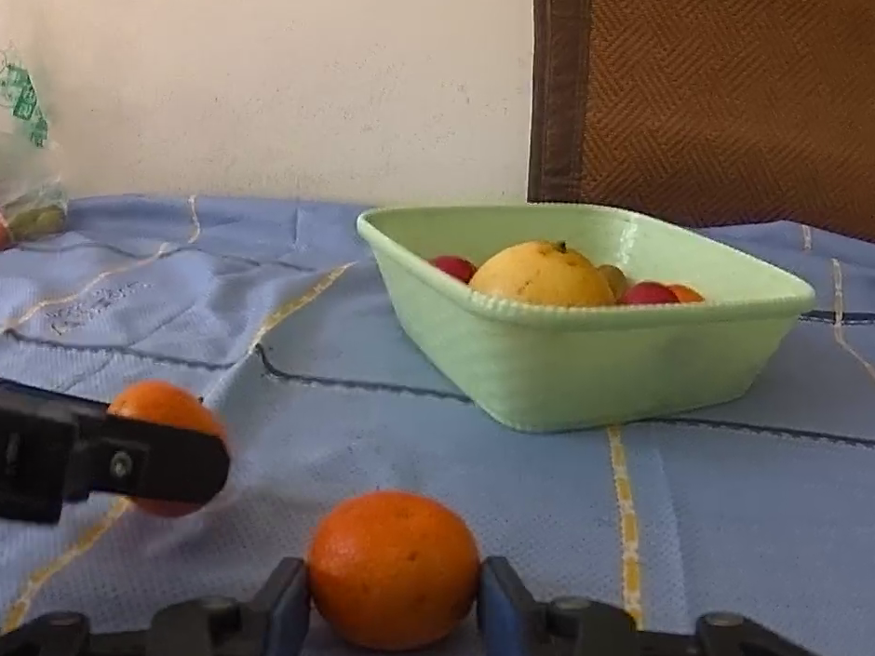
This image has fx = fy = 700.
### What's the actual width across the small orange at <393, 561>? (in mm) Return JSON.
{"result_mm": 35}

### Can you estimate how far the large yellow fruit at <537, 272> is from the small orange at <393, 561>? (in mm) Return JSON.
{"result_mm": 150}

### Please report the distance between the lens and the light green basket. (in mm) Return JSON.
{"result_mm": 232}

### Which is closer to the camera if you compare the small orange at <393, 561> and the large yellow fruit at <537, 272>? Return JSON.
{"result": "small orange"}

